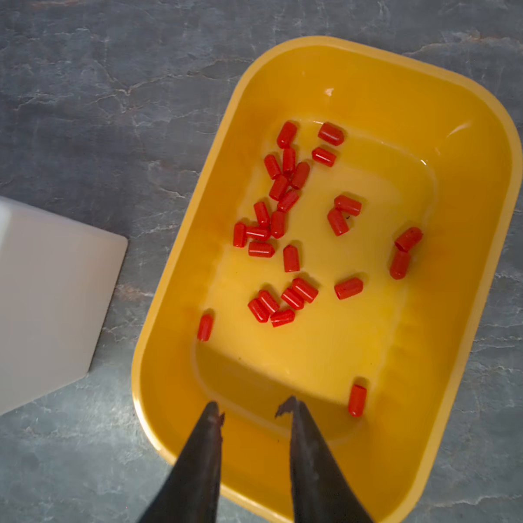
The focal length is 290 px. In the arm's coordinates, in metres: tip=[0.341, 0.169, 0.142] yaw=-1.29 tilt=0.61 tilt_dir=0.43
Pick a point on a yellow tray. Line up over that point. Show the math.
Yellow tray: at (431, 157)
Spot straight below the gripper: (271, 351)
Error right in the image ~ 0.116 m
Error up in the image ~ 0.132 m
Image right, in the arm's axes = (cos(yaw), sin(yaw)) = (cos(-1.29), sin(-1.29)) = (0.277, -0.961)
Image up, in the arm's axes = (-sin(yaw), cos(yaw)) = (0.961, 0.277)
Move = error right * image right + error up * image up = 0.116 * (0.277, -0.961) + 0.132 * (0.961, 0.277) = (0.159, -0.075) m
New position = tip + move = (0.341, 0.169) + (0.159, -0.075) = (0.500, 0.094) m
Length of the move = sqrt(0.159**2 + (-0.075)**2) = 0.176 m
Lined up before moving (within 0.02 m)? 0.176 >= 0.02, so no
